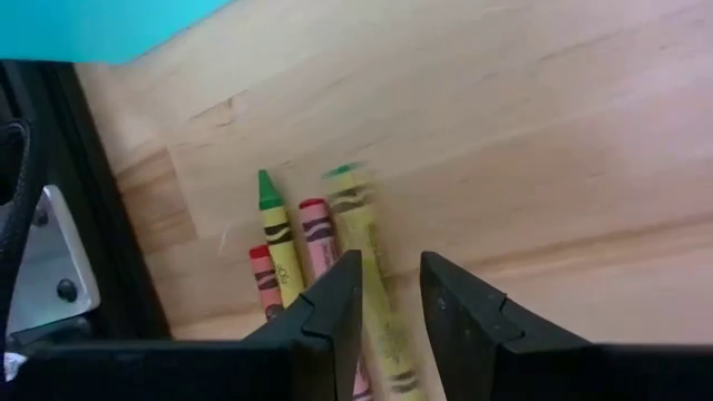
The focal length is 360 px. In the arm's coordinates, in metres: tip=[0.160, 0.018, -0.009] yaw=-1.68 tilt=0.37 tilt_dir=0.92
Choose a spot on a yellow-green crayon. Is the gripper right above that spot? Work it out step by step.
Yellow-green crayon: at (359, 224)
Going straight down, the gripper lands at: (397, 260)
Offset right in the picture ~ -0.011 m
Offset up in the picture ~ 0.012 m
Picture right, in the arm's axes = (cos(yaw), sin(yaw)) = (cos(-1.68), sin(-1.68)) = (-0.109, -0.994)
Picture up, in the arm's axes = (-sin(yaw), cos(yaw)) = (0.994, -0.109)
Move = offset right * picture right + offset up * picture up = -0.011 * (-0.109, -0.994) + 0.012 * (0.994, -0.109) = (0.013, 0.010) m
New position = tip + move = (0.160, 0.018) + (0.013, 0.010) = (0.173, 0.028) m
Length of the move = sqrt(0.013**2 + 0.010**2) = 0.016 m
Lined up (within 0.02 m)? 0.016 < 0.02, so yes
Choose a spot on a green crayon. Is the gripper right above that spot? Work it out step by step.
Green crayon: at (273, 227)
Going straight down, the gripper lands at: (397, 260)
Offset right in the picture ~ -0.041 m
Offset up in the picture ~ 0.009 m
Picture right, in the arm's axes = (cos(yaw), sin(yaw)) = (cos(-1.68), sin(-1.68)) = (-0.109, -0.994)
Picture up, in the arm's axes = (-sin(yaw), cos(yaw)) = (0.994, -0.109)
Move = offset right * picture right + offset up * picture up = -0.041 * (-0.109, -0.994) + 0.009 * (0.994, -0.109) = (0.013, 0.040) m
New position = tip + move = (0.160, 0.018) + (0.013, 0.040) = (0.173, 0.058) m
Length of the move = sqrt(0.013**2 + 0.040**2) = 0.042 m
Lined up (within 0.02 m)? 0.042 >= 0.02, so no
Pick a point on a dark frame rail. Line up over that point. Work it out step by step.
Dark frame rail: at (103, 209)
Going straight down, the gripper lands at: (397, 260)
Offset right in the picture ~ -0.117 m
Offset up in the picture ~ 0.011 m
Picture right, in the arm's axes = (cos(yaw), sin(yaw)) = (cos(-1.68), sin(-1.68)) = (-0.109, -0.994)
Picture up, in the arm's axes = (-sin(yaw), cos(yaw)) = (0.994, -0.109)
Move = offset right * picture right + offset up * picture up = -0.117 * (-0.109, -0.994) + 0.011 * (0.994, -0.109) = (0.024, 0.115) m
New position = tip + move = (0.160, 0.018) + (0.024, 0.115) = (0.184, 0.133) m
Length of the move = sqrt(0.024**2 + 0.115**2) = 0.117 m
Lined up before the move (within 0.02 m)? 0.117 >= 0.02, so no
